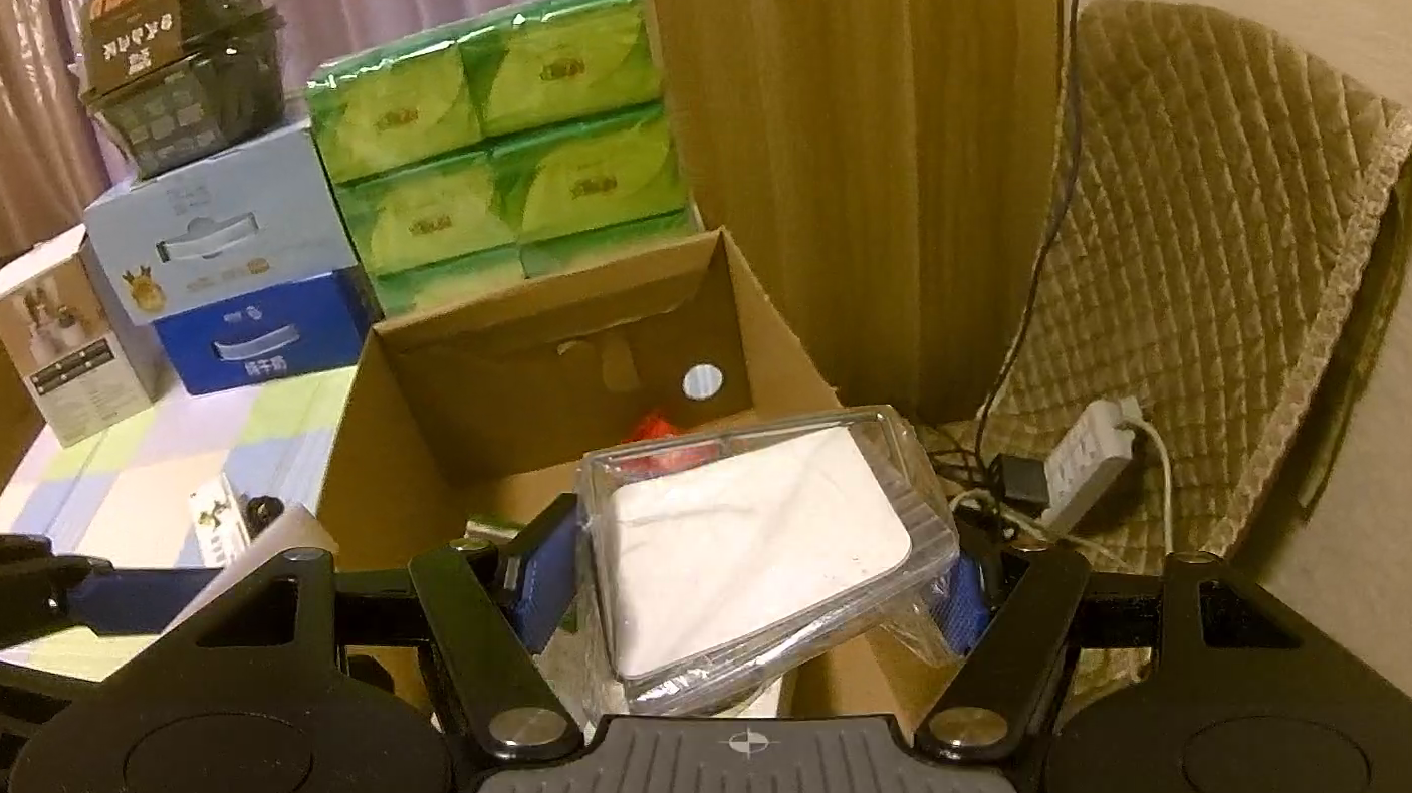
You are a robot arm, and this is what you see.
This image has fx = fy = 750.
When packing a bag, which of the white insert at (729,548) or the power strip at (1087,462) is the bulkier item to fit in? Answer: The power strip
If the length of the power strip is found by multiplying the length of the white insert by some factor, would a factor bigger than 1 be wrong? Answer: No
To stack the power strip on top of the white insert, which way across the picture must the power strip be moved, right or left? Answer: Left
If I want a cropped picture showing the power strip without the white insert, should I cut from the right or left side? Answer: Left
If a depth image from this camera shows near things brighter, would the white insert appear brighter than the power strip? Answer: Yes
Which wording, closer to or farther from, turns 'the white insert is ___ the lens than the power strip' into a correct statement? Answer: Closer to
